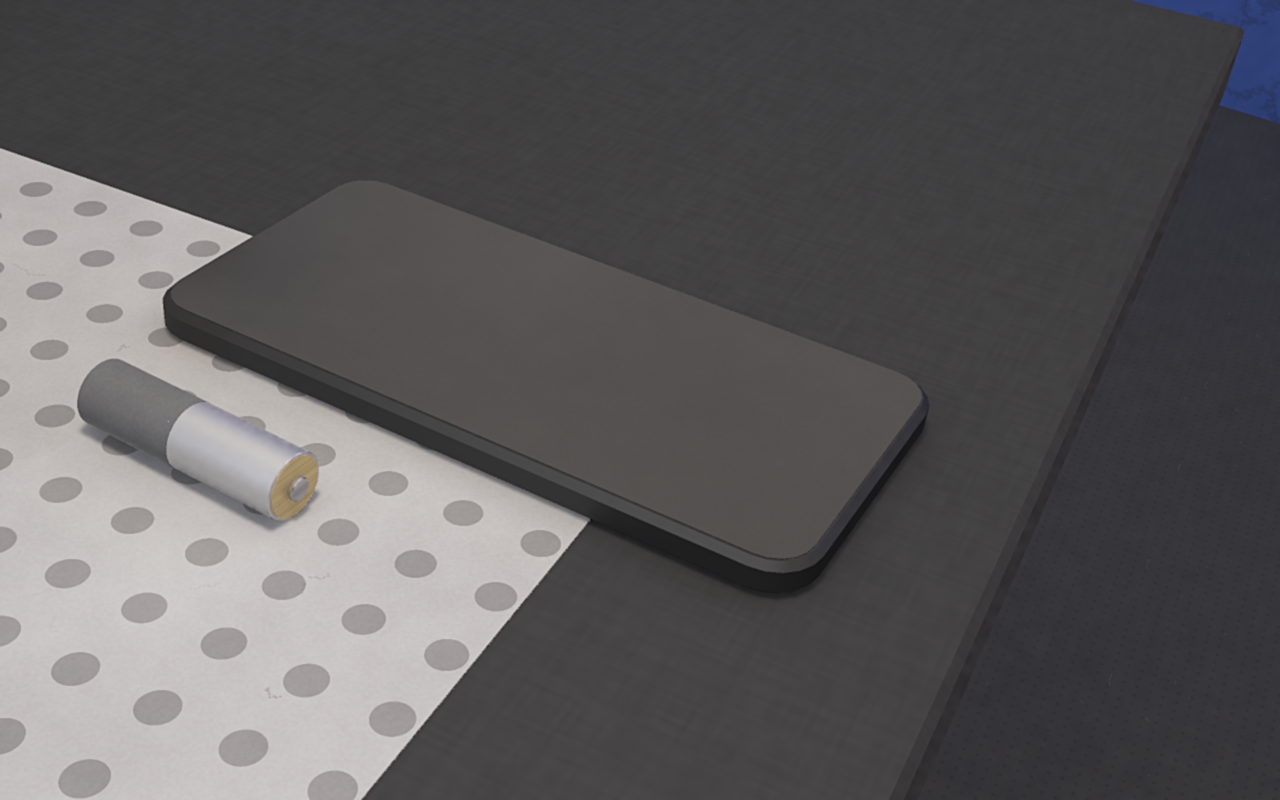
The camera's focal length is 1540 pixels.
### How far away does the point at (x=609, y=510) sit from the point where this was shot? Round it.
12 inches

### The point at (x=618, y=275) or the battery at (x=199, y=439), which one's closer?
the battery at (x=199, y=439)

### what is distance of the phone at (x=563, y=377) to the camera
Round it.
13 inches

### I'm trying to figure out if the point at (x=193, y=741) or the point at (x=348, y=250) is closer to the camera. Which?
the point at (x=193, y=741)

